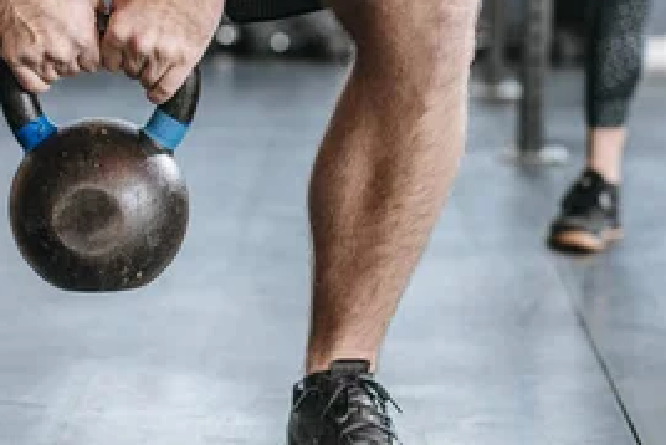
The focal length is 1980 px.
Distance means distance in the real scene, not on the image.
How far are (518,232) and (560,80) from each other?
10.6ft

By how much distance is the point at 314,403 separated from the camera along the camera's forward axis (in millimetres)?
1695

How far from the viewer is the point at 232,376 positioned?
2.08 meters

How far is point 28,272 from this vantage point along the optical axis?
2703mm

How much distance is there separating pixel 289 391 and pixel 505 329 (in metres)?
0.41

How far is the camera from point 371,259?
170 cm

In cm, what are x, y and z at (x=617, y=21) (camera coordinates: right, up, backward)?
(44, 31, -306)

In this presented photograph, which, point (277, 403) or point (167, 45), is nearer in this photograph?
point (167, 45)

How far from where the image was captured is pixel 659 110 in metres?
5.30

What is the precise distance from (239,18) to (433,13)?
0.23 metres

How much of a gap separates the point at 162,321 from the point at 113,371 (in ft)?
0.89

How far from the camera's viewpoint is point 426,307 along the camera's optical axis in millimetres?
2477

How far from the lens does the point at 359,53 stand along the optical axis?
1671 millimetres

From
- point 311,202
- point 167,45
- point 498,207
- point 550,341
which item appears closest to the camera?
point 167,45

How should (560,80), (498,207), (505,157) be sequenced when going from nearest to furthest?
(498,207) < (505,157) < (560,80)

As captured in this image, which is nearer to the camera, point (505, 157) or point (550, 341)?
point (550, 341)

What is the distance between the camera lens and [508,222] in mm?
3231

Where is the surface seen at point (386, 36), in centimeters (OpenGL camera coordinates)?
(4, 15, -162)

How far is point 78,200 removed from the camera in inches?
57.5

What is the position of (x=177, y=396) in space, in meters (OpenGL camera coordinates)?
(-0.16, -0.17, -1.98)

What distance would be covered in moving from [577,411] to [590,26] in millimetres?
1301

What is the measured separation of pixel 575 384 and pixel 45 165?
0.77m

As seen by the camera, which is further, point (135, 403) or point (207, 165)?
point (207, 165)
